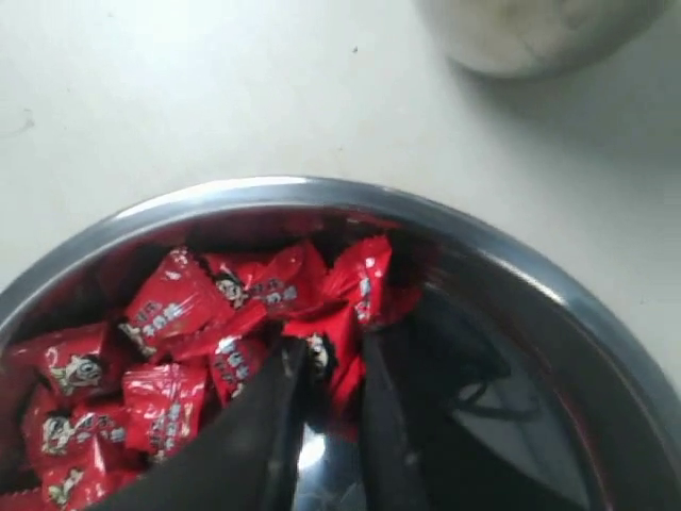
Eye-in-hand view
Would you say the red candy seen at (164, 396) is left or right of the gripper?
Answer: left
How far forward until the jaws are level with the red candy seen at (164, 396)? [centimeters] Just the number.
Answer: 3.5
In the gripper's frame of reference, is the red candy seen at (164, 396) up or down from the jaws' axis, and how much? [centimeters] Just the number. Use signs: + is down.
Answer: 3.2
